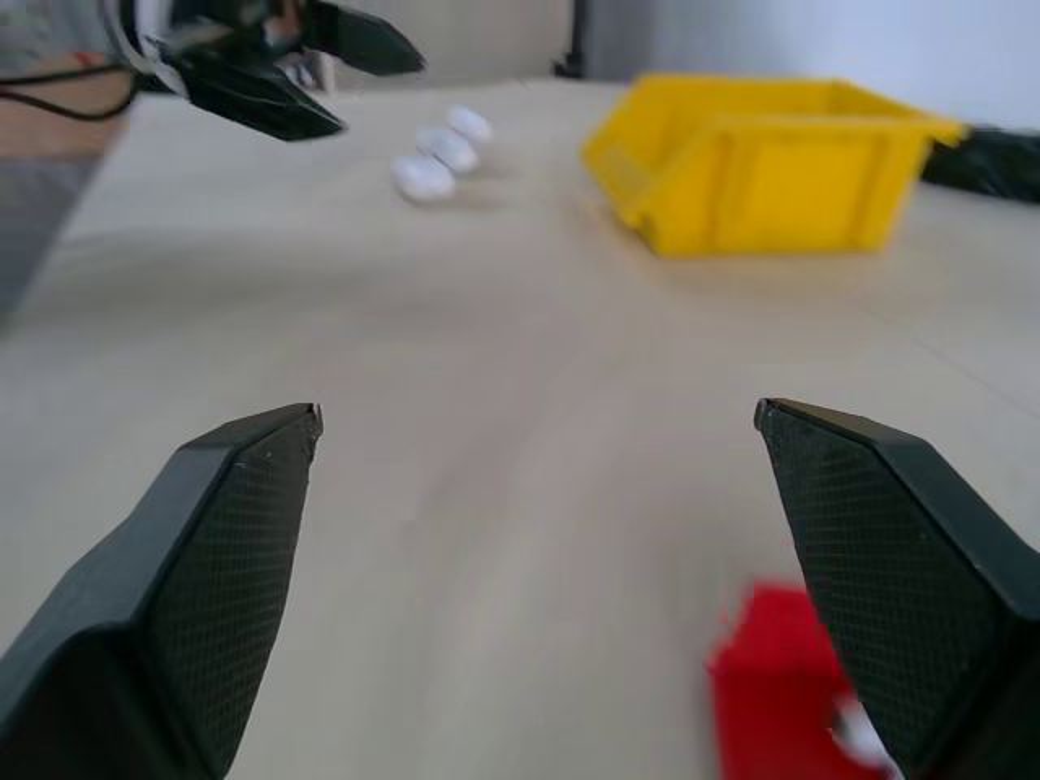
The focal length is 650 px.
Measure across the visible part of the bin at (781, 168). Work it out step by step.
Actual size: about 20.1 cm
Edges: (585, 163), (918, 172)
Size in pixels = sqrt((918 - 585)^2 + (172 - 163)^2) = 333 px
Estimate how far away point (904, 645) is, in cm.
6.8
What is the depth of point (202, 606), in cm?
6.4
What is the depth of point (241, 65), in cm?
27.7
